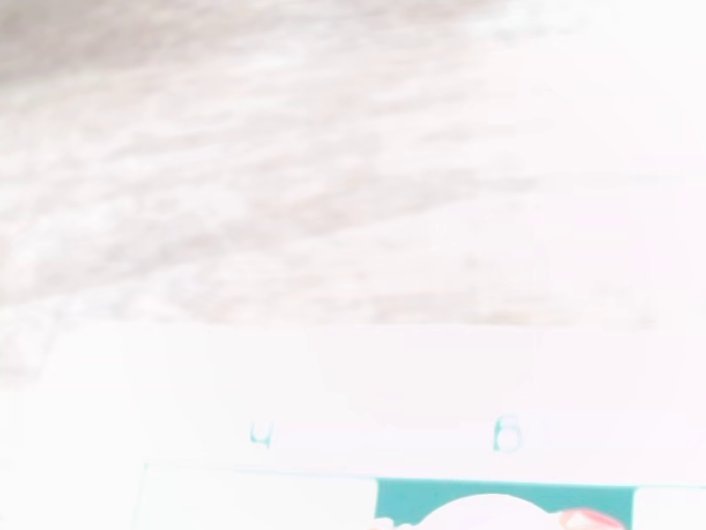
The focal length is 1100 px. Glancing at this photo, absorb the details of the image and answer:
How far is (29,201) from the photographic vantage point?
0.656 ft

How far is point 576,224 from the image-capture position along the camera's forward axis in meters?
0.170

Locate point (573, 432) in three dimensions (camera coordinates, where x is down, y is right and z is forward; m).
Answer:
(0.024, 0.031, 0.153)

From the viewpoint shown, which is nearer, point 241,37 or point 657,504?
point 657,504

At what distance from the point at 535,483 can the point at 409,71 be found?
3.15 inches

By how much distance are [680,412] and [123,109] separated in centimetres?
11.8

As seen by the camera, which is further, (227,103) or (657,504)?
(227,103)

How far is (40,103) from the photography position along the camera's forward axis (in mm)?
213

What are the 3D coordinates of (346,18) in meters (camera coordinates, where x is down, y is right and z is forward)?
(-0.047, -0.002, 0.203)

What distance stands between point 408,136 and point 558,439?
0.199 ft

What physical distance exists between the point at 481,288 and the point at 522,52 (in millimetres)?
48

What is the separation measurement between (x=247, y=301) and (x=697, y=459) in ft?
0.248

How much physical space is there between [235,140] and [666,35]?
0.260 ft

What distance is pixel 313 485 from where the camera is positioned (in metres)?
0.158

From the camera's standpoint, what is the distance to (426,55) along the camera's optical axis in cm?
19.4

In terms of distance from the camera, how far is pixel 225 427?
16.6 cm

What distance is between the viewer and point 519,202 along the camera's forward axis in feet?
0.571

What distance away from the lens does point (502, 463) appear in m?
0.153

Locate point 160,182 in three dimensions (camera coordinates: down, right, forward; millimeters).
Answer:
(-15, -35, 194)

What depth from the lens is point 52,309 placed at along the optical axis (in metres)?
0.185
